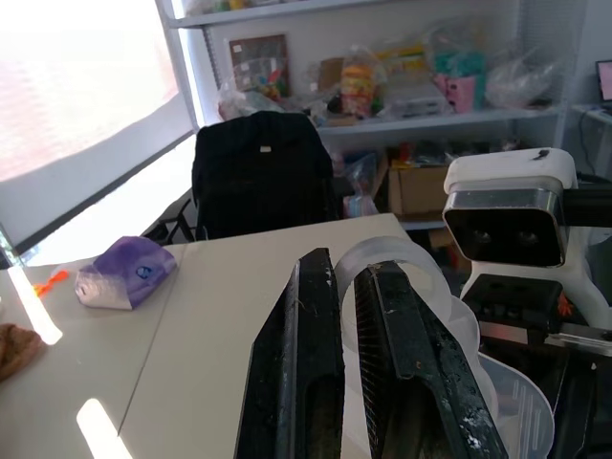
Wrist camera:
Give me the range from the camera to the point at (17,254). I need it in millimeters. 951 millimeters
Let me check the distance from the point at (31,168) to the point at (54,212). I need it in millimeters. 137 millimeters
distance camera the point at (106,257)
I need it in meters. 0.553 meters
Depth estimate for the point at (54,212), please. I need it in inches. 42.4 inches
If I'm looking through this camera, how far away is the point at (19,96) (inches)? 38.4 inches
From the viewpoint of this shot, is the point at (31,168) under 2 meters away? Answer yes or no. Yes
